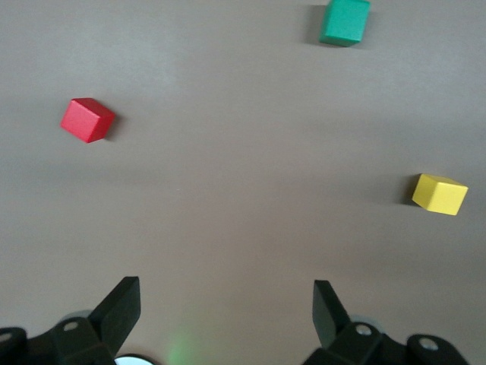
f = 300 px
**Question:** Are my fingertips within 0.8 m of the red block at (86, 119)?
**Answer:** Yes.

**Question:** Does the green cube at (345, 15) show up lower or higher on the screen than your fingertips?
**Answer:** Higher.

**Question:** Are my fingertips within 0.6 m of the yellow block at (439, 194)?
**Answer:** Yes.

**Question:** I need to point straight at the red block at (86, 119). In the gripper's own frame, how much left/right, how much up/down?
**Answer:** Left 0.229 m and up 0.137 m.

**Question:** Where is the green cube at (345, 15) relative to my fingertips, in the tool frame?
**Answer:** Right 0.142 m, up 0.267 m and forward 0.247 m.

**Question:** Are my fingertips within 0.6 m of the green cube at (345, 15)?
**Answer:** Yes.

